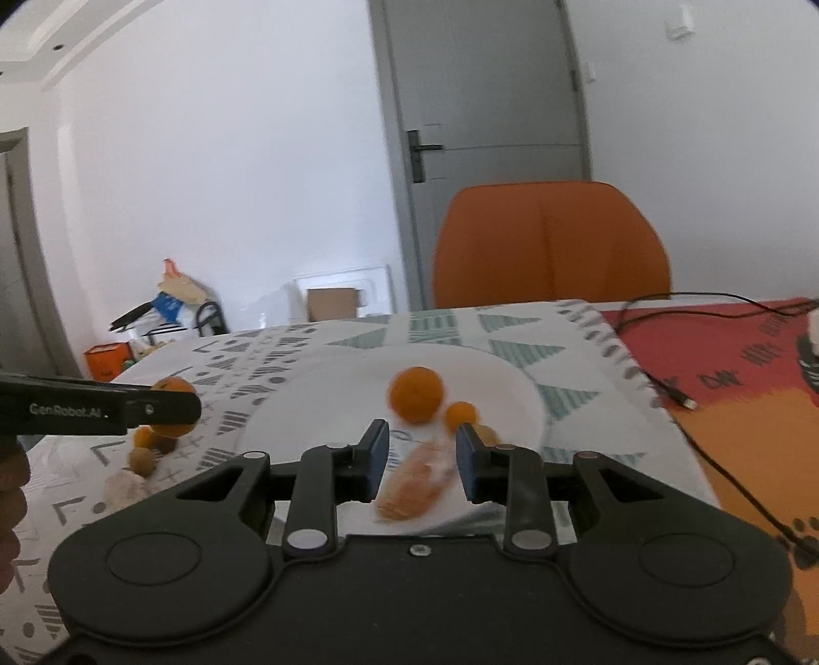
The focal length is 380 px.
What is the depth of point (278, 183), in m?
1.60
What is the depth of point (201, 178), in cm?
159.1
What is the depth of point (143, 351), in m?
1.78
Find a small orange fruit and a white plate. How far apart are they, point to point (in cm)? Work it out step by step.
Small orange fruit: pixel (416, 391), depth ≈ 27.8 cm
White plate: pixel (331, 405), depth ≈ 30.4 cm
Gap across the image ≈ 7.2 cm
Depth gap = 30.4 − 27.8 = 2.6 cm
Straight-line distance = √(gap across the image² + depth gap²) = √(7.2² + 2.6²) = 7.7 cm
